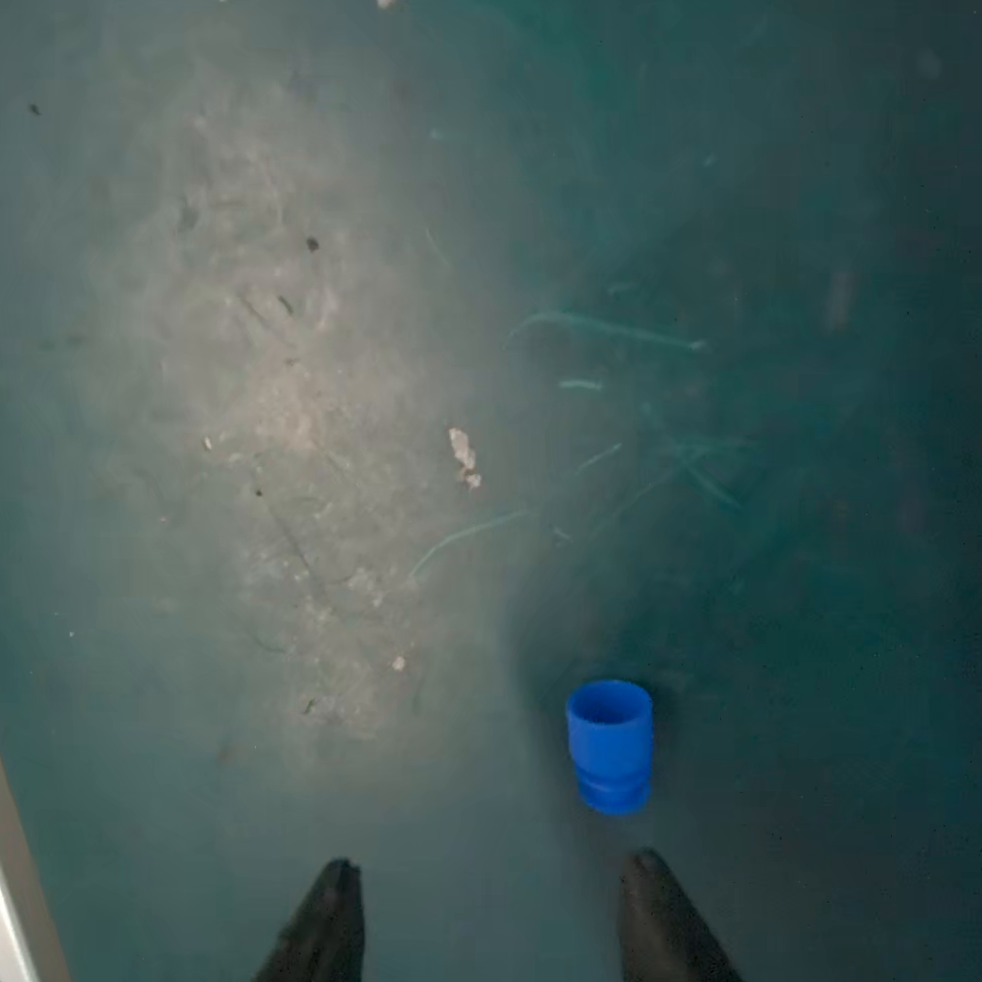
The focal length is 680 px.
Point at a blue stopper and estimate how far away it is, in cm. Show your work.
Position in the image: (607, 710)
Opposite edges: (569, 748), (651, 745)
Size in pixels = √((651 − 569)² + (748 − 745)²) = 82 px
Physical size ≈ 1.5 cm
Depth = focal length × physical size ÷ size in pixels = 680 × 1.5 ÷ 82 = 12.4 cm
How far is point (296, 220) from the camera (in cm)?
13.0
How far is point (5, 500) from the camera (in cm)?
15.0
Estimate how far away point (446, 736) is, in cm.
14.0
